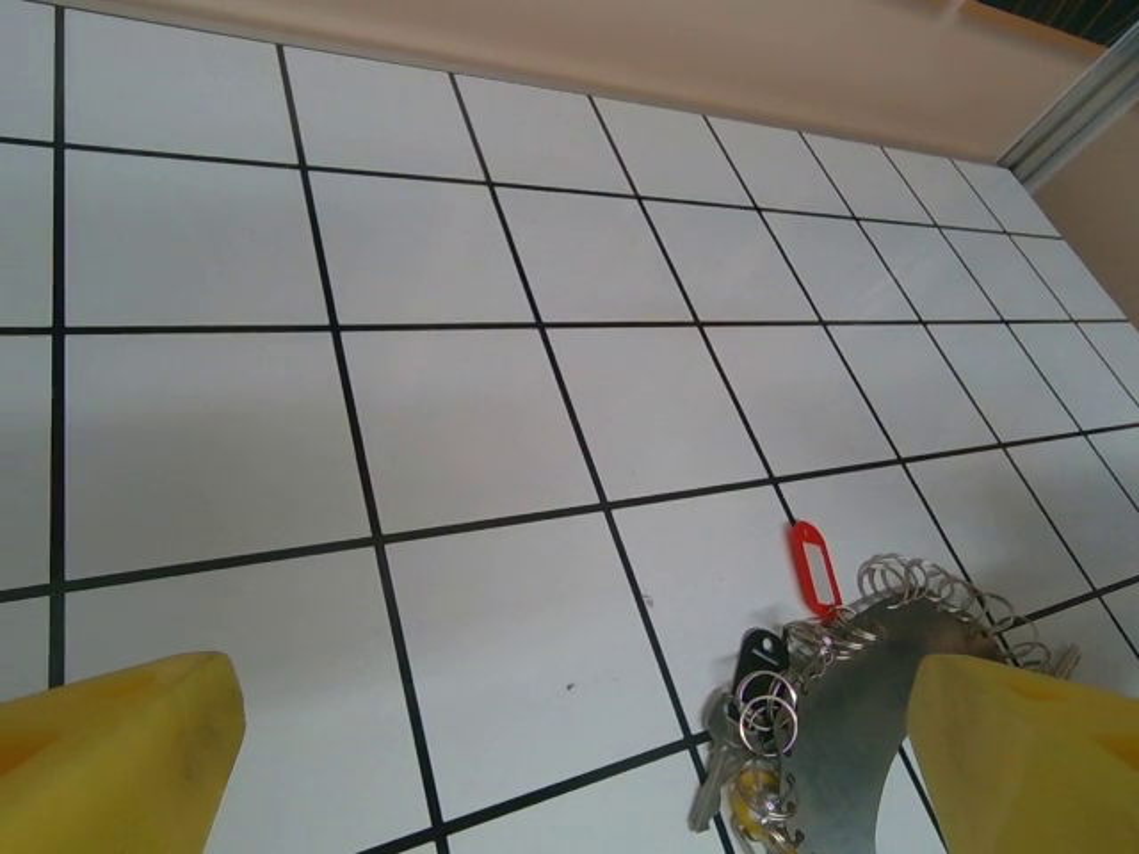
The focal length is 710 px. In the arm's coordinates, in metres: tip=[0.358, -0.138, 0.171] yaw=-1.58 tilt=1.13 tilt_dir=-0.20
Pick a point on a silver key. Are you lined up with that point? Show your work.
Silver key: at (730, 755)
Spot straight below the gripper: (373, 825)
Error right in the image ≈ 0.129 m
Error up in the image ≈ 0.030 m
Image right, in the arm's axes = (cos(yaw), sin(yaw)) = (cos(-1.58), sin(-1.58)) = (-0.009, -1.000)
Image up, in the arm's axes = (-sin(yaw), cos(yaw)) = (1.000, -0.009)
Move = error right × image right + error up × image up = 0.129 × (-0.009, -1.000) + 0.030 × (1.000, -0.009) = (0.029, -0.129) m
Target = tip + move = (0.358, -0.138) + (0.029, -0.129) = (0.387, -0.267) m
Length of the move = √(0.029² + (-0.129)²) = 0.132 m
Lined up (within 0.02 m)? 0.132 ≥ 0.02, so no
